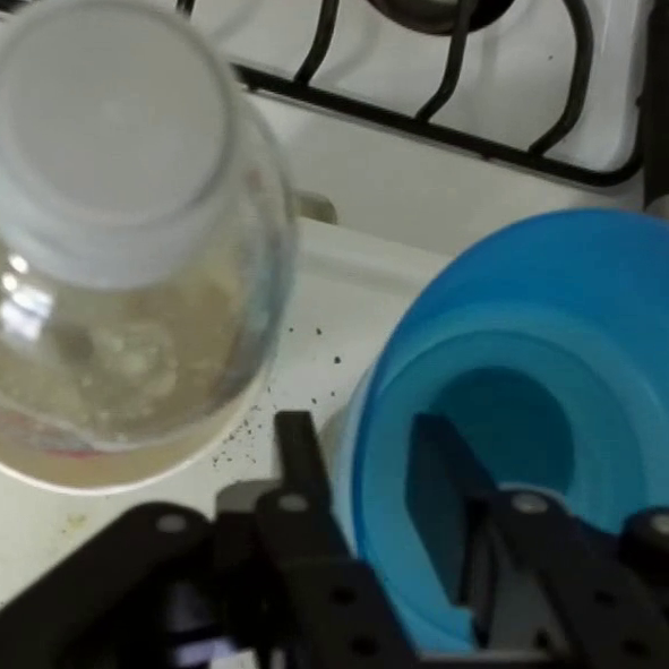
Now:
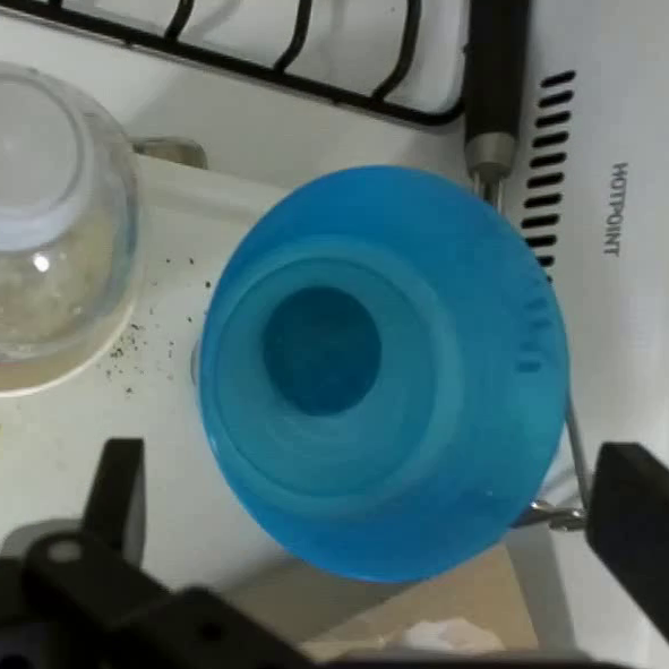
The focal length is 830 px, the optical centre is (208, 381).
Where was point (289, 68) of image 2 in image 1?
[433, 118]
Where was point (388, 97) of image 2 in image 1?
[548, 153]
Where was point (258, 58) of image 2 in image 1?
[399, 106]
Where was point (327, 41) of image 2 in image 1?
[475, 91]
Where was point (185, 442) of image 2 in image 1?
hidden
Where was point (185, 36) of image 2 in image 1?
[316, 81]
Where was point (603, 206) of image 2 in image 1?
out of view
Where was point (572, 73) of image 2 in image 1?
out of view
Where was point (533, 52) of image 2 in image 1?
out of view
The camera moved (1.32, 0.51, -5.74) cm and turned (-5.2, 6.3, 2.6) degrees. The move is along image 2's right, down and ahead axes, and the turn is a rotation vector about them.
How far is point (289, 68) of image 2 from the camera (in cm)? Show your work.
In image 1: (433, 118)
Lens distortion: small
Corrected for the turn = (433, 118) rotated by (5.2, -6.3, -2.6) degrees = (329, 31)
Shift in x = 329 - 289 = 40 px
Pixels from centre = 329 - 208 = 121 px
Depth = (focal length * move right - pixels from centre * move ahead) / shift = (830 * 1.32 - 121 * (-5.74)) / 40 = (1095.6 - (-694.54)) / 40 = 1790.14 / 40 = 44.8 cm
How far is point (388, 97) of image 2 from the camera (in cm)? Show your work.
In image 1: (548, 153)
Lens distortion: small
Corrected for the turn = (548, 153) rotated by (5.2, -6.3, -2.6) degrees = (442, 67)
Shift in x = 442 - 388 = 54 px
Pixels from centre = 442 - 208 = 234 px
Depth = (focal length * move right - pixels from centre * move ahead) / shift = (830 * 1.32 - 234 * (-5.74)) / 54 = (1095.6 - (-1343.16)) / 54 = 2438.76 / 54 = 45.2 cm
